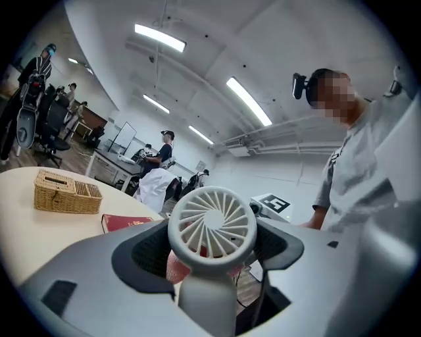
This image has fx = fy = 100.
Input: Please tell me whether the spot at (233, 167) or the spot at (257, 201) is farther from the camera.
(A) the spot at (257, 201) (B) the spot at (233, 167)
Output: (B) the spot at (233, 167)
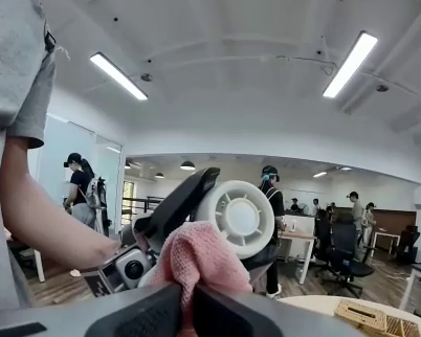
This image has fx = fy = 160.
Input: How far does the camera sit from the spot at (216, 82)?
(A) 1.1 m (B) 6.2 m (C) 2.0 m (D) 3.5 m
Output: (D) 3.5 m
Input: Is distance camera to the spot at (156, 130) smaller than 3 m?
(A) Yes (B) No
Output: (B) No
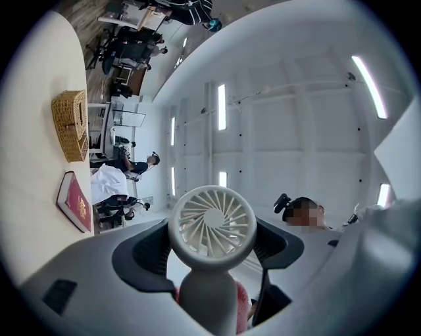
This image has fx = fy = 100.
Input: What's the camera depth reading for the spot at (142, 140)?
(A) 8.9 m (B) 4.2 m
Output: (B) 4.2 m
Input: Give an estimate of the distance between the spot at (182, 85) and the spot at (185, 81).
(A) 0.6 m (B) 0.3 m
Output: (B) 0.3 m
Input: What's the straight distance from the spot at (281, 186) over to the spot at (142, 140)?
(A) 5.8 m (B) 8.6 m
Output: (A) 5.8 m
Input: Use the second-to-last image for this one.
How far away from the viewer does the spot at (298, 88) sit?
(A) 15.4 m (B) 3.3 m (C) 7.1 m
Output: (B) 3.3 m
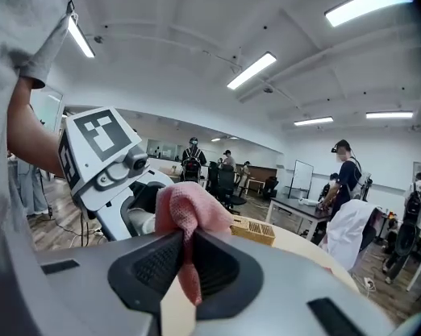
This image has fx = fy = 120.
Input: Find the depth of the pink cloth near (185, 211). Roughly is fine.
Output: 0.1 m
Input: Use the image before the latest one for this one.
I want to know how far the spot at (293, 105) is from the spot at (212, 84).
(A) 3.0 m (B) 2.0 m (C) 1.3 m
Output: (A) 3.0 m
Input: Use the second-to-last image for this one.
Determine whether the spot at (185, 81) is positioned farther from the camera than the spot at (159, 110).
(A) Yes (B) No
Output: (B) No
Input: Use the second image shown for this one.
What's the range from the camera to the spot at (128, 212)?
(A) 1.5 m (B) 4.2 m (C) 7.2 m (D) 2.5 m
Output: (B) 4.2 m
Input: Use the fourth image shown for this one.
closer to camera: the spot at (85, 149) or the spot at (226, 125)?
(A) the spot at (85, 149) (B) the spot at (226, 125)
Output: (A) the spot at (85, 149)
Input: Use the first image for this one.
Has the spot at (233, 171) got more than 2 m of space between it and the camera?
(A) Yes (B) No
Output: (A) Yes
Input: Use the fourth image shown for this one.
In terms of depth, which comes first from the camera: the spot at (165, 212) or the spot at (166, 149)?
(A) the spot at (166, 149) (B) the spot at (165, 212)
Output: (B) the spot at (165, 212)
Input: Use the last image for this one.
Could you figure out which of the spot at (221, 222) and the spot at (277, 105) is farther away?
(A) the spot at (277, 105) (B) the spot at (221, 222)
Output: (A) the spot at (277, 105)
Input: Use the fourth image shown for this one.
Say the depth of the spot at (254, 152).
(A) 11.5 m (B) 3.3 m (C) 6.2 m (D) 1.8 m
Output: (C) 6.2 m
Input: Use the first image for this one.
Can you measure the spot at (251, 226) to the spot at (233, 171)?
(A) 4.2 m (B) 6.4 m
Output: (A) 4.2 m
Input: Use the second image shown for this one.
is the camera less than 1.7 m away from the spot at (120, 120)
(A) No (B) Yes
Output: (A) No
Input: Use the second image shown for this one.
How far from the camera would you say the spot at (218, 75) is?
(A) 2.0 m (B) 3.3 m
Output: (B) 3.3 m
